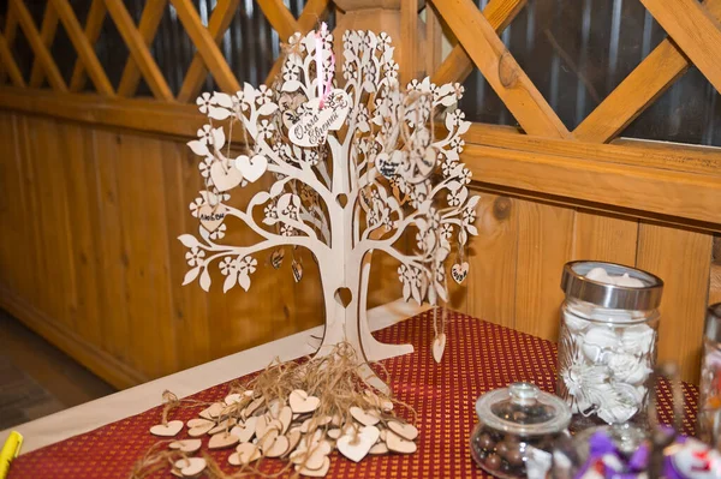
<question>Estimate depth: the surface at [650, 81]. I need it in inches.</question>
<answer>46.7 inches</answer>
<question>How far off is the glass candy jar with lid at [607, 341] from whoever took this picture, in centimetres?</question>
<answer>104.5 centimetres</answer>
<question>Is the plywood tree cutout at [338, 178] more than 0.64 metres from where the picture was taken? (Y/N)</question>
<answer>Y</answer>
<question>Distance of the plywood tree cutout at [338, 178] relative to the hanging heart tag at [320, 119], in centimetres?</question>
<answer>8.1 centimetres</answer>
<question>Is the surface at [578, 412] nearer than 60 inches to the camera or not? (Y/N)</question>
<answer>Y</answer>
